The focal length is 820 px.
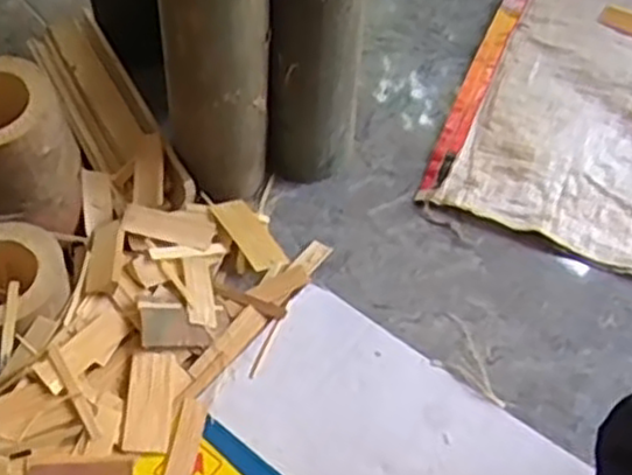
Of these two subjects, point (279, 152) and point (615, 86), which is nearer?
point (279, 152)

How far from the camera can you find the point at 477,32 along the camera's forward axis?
905 millimetres

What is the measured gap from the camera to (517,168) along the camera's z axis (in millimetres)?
758

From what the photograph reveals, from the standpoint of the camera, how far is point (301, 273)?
66.9 centimetres

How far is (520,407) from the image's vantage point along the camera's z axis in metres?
0.612

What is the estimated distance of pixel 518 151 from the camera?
76.9 centimetres

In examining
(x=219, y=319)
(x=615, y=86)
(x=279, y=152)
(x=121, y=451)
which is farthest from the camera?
(x=615, y=86)

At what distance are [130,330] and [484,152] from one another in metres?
0.371

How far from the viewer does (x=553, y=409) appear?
2.027 ft

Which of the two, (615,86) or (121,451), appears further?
(615,86)

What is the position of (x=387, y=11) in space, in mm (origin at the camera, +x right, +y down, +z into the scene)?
(76, -247, 895)

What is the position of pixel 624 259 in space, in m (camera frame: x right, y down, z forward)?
(0.252, 0.018, 0.702)

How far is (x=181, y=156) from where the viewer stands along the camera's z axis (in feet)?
2.270

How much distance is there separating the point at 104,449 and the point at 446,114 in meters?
0.446

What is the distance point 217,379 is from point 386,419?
12.5 centimetres

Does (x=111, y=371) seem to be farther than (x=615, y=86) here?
No

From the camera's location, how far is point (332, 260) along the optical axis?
2.256ft

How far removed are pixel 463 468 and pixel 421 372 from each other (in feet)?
0.249

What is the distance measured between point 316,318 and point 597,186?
292mm

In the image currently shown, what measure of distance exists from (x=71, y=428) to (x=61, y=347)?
5.8 cm

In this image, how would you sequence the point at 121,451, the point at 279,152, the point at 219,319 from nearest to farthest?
the point at 121,451 → the point at 219,319 → the point at 279,152

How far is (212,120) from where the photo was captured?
25.07 inches

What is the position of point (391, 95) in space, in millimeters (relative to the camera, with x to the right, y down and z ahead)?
(73, -141, 815)
